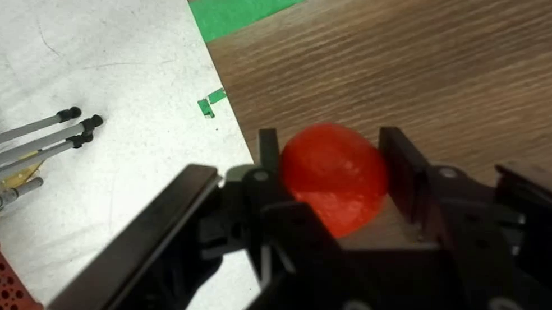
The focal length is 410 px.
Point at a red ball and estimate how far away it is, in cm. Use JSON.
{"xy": [333, 184], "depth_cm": 14.4}
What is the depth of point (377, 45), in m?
0.209
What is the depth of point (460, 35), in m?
0.202
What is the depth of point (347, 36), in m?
0.211
